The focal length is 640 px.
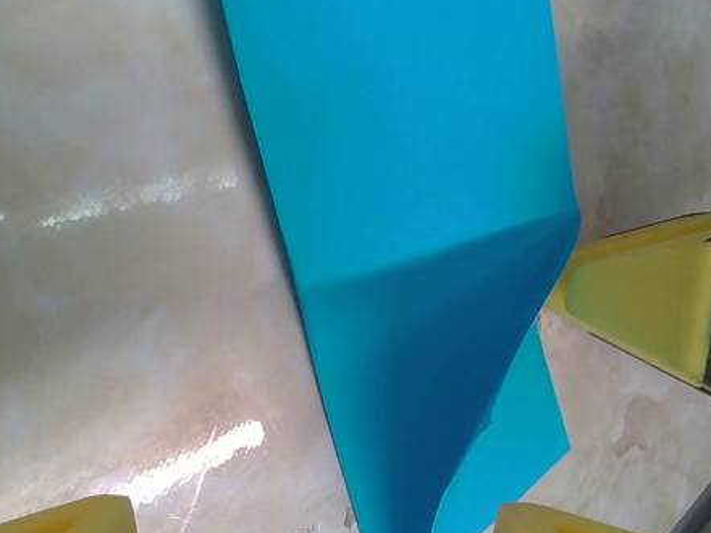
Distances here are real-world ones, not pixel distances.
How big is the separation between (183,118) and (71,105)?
2.3cm

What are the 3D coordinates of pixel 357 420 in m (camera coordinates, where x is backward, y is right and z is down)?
(-0.166, 0.001, 0.040)

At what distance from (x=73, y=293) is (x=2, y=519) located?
42mm

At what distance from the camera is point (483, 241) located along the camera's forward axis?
0.187m

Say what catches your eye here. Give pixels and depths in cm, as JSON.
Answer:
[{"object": "paper", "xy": [403, 147], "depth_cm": 16.8}]

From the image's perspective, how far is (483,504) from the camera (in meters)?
0.208

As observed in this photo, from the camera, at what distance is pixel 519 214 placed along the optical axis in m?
0.192

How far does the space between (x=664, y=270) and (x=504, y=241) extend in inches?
1.76

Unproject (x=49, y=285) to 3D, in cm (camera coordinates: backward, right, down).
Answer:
(-11.2, -5.6, 0.3)

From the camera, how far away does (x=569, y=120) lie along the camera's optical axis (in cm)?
23.5

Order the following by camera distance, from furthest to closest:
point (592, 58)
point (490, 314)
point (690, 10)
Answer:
point (690, 10) > point (592, 58) > point (490, 314)

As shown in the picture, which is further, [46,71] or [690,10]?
[690,10]

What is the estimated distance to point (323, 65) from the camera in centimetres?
15.1

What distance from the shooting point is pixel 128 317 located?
0.122m

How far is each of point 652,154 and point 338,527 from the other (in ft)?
0.699

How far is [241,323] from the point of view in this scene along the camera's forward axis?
0.463 feet

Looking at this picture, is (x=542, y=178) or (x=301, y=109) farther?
(x=542, y=178)

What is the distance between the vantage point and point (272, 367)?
0.147m
